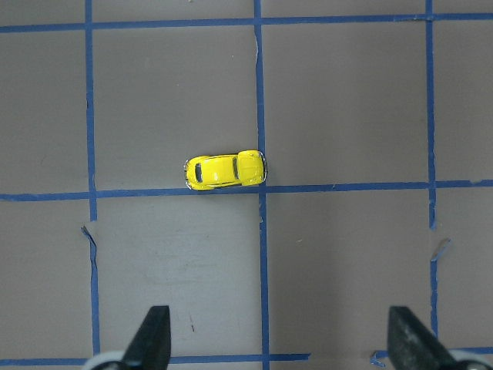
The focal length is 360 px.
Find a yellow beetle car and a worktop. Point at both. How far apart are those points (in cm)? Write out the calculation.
Yellow beetle car: at (226, 171), depth ≈ 46.8 cm
Worktop: at (347, 101), depth ≈ 50.6 cm
Offset in the image plane ≈ 19.7 cm
Depth offset = 50.6 - 46.8 = 3.8 cm
Straight-line distance = √(offset in the image plane² + depth offset²) = √(19.7² + 3.8²) = 20.1 cm
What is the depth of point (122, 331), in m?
0.507
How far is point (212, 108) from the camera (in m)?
0.506
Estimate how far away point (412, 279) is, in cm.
50.9
